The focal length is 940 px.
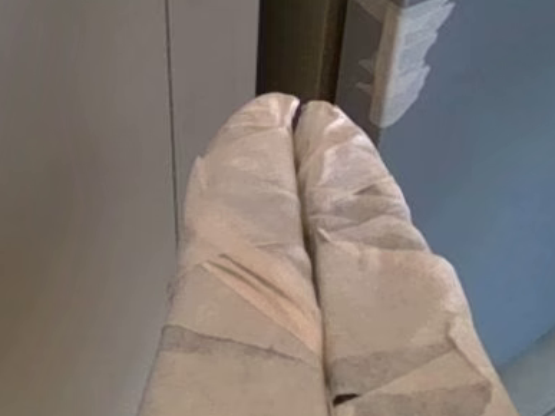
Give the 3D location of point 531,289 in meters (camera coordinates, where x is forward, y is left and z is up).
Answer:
(0.975, -0.254, -0.082)

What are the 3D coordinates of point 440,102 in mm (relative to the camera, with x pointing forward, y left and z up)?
(598, -100, 66)

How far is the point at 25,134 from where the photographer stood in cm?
48.9

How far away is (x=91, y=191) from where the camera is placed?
0.557m

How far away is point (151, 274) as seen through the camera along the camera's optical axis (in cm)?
65.9

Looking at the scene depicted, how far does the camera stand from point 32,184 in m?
0.519

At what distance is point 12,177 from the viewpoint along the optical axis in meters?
0.505

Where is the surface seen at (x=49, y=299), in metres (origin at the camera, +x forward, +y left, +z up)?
(0.601, 0.150, -0.059)

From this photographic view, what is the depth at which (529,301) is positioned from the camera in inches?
39.34

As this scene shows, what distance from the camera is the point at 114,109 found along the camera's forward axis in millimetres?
526

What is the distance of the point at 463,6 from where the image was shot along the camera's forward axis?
21.37 inches

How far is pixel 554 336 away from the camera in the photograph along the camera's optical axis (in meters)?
1.172
